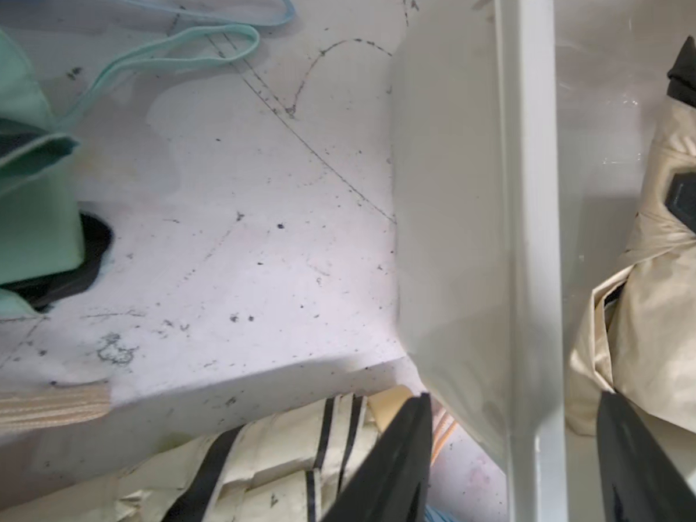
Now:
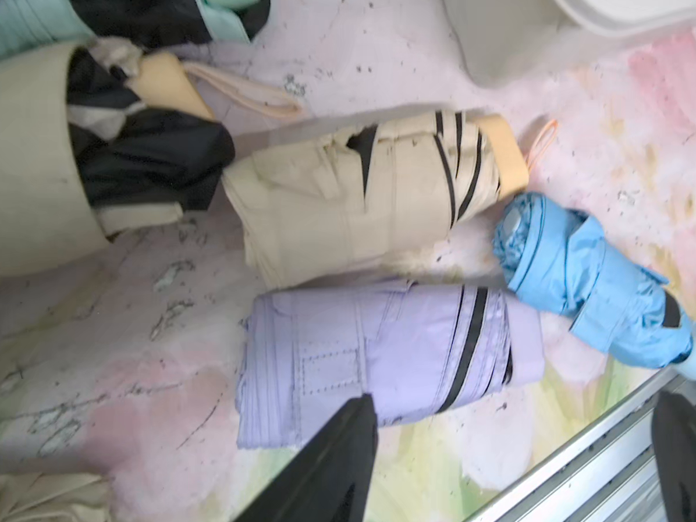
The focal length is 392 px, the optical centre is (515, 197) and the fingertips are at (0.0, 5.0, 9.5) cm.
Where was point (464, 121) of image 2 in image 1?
[362, 419]
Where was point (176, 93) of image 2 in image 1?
out of view
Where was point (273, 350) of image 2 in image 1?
out of view
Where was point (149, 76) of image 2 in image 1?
out of view
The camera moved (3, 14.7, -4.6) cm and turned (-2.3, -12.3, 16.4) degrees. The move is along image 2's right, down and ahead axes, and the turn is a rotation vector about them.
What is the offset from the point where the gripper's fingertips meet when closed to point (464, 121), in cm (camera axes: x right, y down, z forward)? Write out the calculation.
Match in image 1: (362, 419)
Lens distortion: small
Corrected for the turn = (362, 419) rotated by (2.3, 12.3, -16.4) degrees = (515, 411)
Parallax in y = 411 − 121 = 290 px
Pixels from centre = 411 − 197 = 214 px
Depth = (focal length × move down − pixels from centre × move ahead) ÷ parallax = (392 × 14.7 − 214 × (-4.6)) ÷ 290 = (5762.4 − (-984.4)) ÷ 290 = 6746.8 ÷ 290 = 23.3 cm
Right of the camera ≈ -3.0 cm
Down from the camera ≈ -4.2 cm
Offset = (right, down, depth) − fingertips = (-3.0, -4.2, 23.3) − (0.0, 5.0, 9.5) = (-3.0, -9.2, 13.8) cm
Between the fingers? no
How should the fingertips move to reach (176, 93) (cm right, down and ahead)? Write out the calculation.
Match in image 1: out of view, so can't triangulate
Estimated depth ≈ 17.1 cm
Right of the camera ≈ -14.8 cm
Down from the camera ≈ -4.2 cm
Offset = (right, down, depth) − fingertips = (-14.8, -4.2, 17.1) − (0.0, 5.0, 9.5) = (-14.8, -9.2, 7.6) cm
Between the fingers? no
